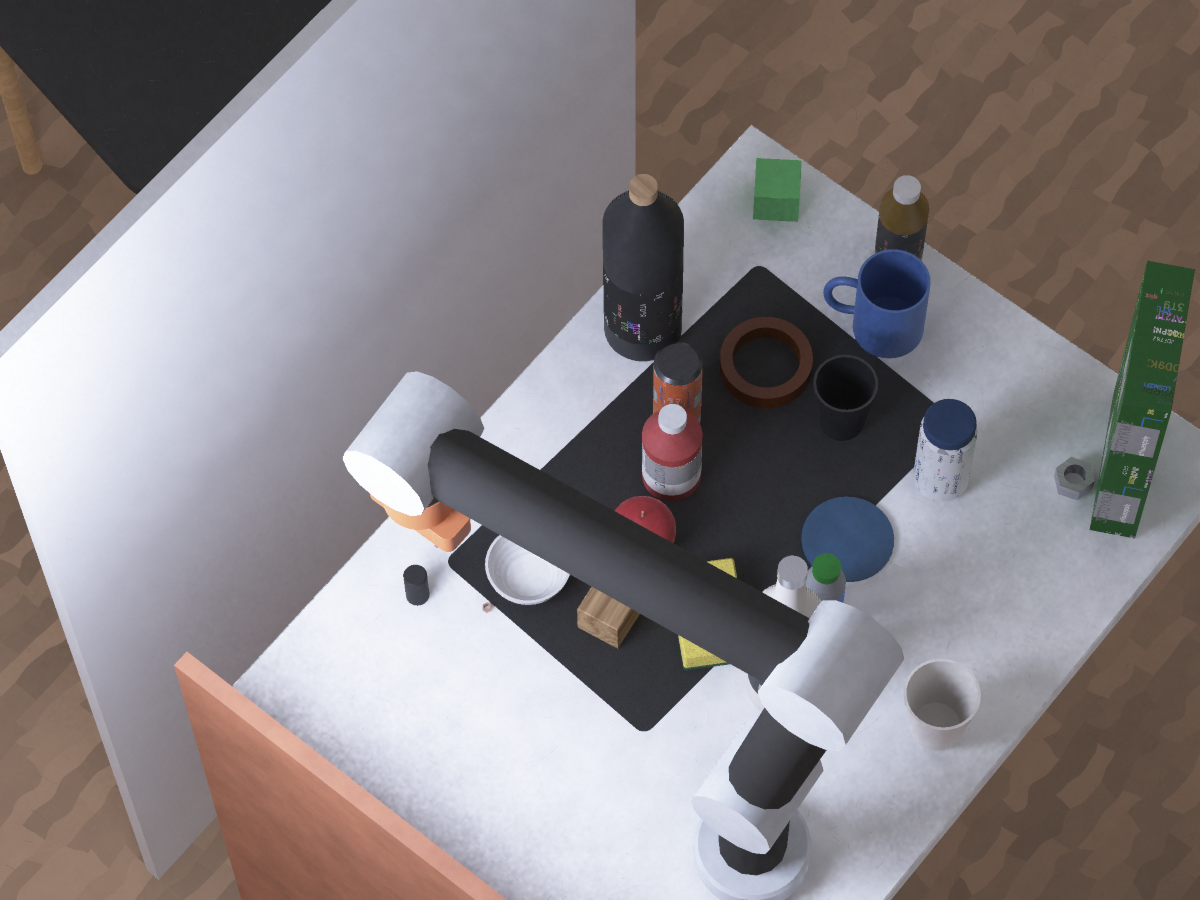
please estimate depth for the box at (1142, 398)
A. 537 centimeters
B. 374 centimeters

B.

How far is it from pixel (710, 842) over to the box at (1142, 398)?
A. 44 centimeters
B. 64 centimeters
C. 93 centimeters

B.

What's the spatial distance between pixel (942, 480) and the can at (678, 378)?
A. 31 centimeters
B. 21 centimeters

A.

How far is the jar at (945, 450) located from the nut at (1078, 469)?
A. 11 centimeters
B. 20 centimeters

B.

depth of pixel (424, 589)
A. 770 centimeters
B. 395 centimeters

B.

